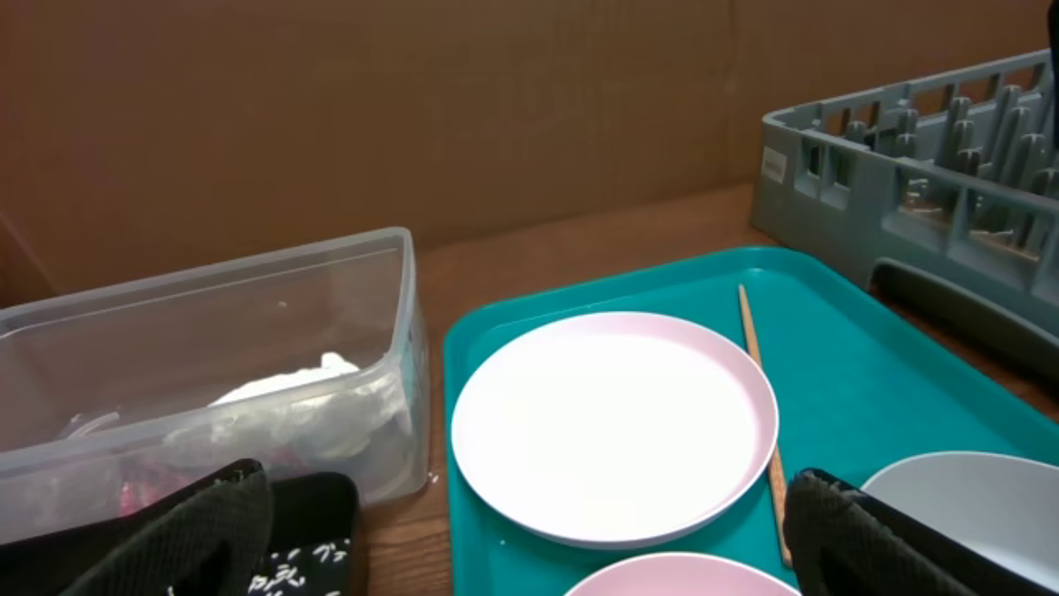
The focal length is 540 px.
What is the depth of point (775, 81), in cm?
57.9
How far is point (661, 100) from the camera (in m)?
0.570
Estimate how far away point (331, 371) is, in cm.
39.1
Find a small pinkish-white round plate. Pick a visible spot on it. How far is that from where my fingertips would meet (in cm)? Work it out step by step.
Where the fingertips would meet: at (525, 490), depth ≈ 9.5 cm
Small pinkish-white round plate: at (616, 419), depth ≈ 32.9 cm
Ahead = object depth − fingertip depth = 32.9 − 9.5 = 23.4 cm
Right of the fingertips ≈ 5.3 cm
Down from the fingertips ≈ 3.9 cm
Distance = √(ahead² + right² + down²) = √(23.4² + 5.3² + 3.9²) = 24.3 cm
